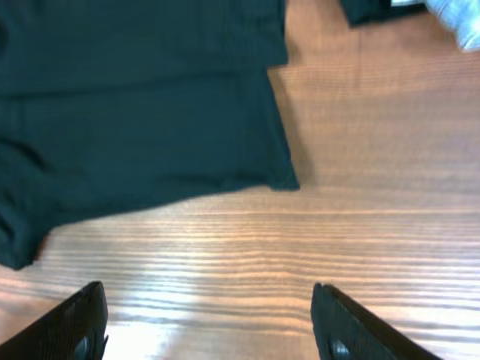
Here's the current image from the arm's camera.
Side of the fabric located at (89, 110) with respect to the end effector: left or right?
left
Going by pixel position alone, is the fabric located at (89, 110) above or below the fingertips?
above
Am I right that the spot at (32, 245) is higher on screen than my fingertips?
yes
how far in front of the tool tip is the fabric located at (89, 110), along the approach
0.339 m
